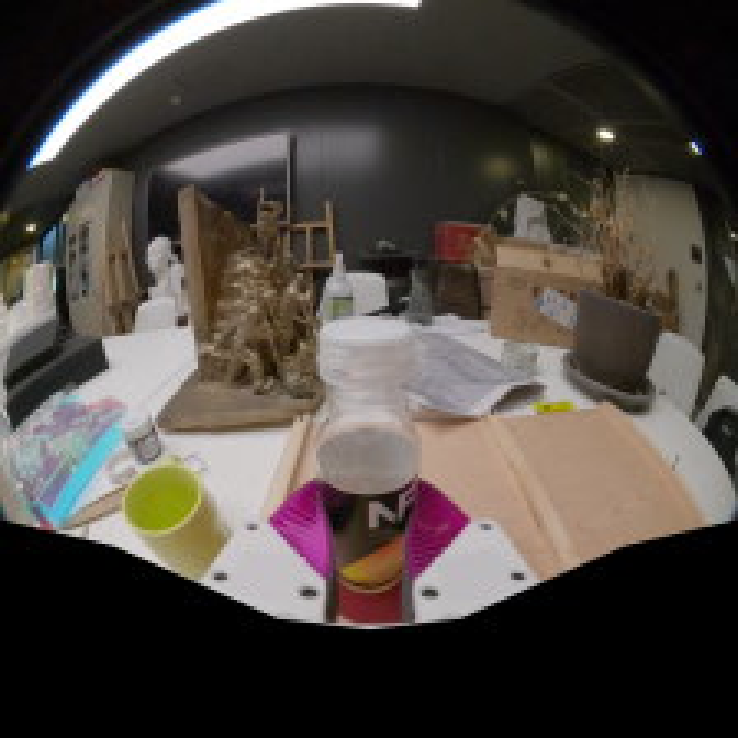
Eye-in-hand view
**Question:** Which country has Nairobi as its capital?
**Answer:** Nairobi is the capital of Kenya.

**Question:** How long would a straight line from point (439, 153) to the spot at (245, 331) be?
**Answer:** approximately 249.2 centimeters

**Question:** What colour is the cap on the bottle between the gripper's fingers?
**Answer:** White

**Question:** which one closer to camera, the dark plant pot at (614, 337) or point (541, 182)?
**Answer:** the dark plant pot at (614, 337)

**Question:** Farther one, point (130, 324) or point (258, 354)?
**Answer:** point (130, 324)

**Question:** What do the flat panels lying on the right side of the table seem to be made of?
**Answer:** They seem to be made of wood.

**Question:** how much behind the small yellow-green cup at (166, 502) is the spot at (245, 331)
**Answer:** approximately 21.5 centimeters

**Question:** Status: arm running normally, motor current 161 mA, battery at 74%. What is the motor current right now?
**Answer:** The motor current is 161 mA.

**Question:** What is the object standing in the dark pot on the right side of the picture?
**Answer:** A dry, twiggy plant

